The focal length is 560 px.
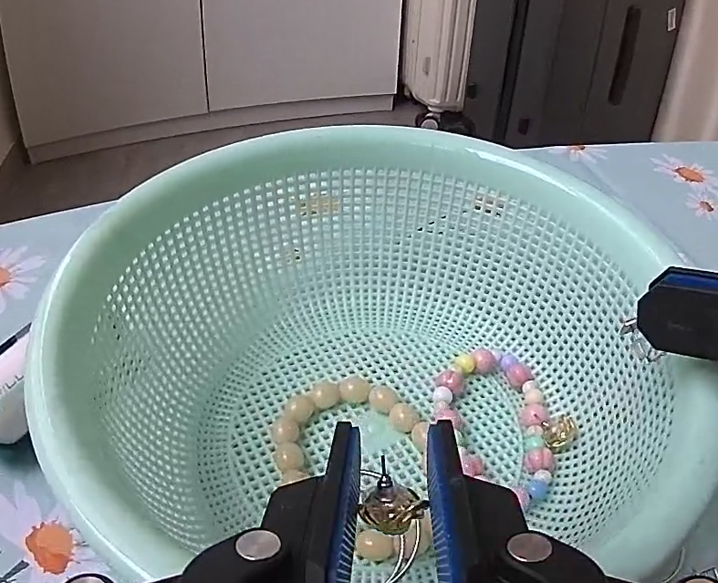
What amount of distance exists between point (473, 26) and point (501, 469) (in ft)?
3.858

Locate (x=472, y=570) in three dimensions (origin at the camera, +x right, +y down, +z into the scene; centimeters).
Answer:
(1.6, 4.1, 7.5)

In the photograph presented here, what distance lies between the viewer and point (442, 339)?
247 millimetres

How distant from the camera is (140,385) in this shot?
0.622 ft

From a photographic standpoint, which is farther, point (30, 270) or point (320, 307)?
point (30, 270)

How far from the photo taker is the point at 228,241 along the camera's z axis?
23.1cm

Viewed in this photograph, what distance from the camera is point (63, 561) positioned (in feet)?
0.543

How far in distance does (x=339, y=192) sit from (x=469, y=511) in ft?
0.589

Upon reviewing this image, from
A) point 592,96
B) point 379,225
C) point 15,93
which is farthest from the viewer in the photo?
point 15,93

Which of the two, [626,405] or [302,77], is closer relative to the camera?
[626,405]

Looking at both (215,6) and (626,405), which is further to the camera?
(215,6)

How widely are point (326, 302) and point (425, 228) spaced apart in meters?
0.057

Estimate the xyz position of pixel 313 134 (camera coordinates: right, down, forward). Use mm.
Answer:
(-20, -67, 235)

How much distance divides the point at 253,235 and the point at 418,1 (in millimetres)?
1245

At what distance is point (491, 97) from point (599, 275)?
3.468 feet

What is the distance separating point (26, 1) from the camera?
3.359ft

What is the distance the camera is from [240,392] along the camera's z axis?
0.740ft

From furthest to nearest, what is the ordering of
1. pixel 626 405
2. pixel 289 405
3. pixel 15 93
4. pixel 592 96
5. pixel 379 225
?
pixel 15 93, pixel 592 96, pixel 379 225, pixel 289 405, pixel 626 405

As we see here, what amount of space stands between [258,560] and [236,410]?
0.147m

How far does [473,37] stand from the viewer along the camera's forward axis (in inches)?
45.96

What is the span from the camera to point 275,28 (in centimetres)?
126.7

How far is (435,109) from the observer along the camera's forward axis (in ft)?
4.387

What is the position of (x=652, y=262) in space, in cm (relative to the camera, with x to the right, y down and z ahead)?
(10.2, -1.1, 17.7)
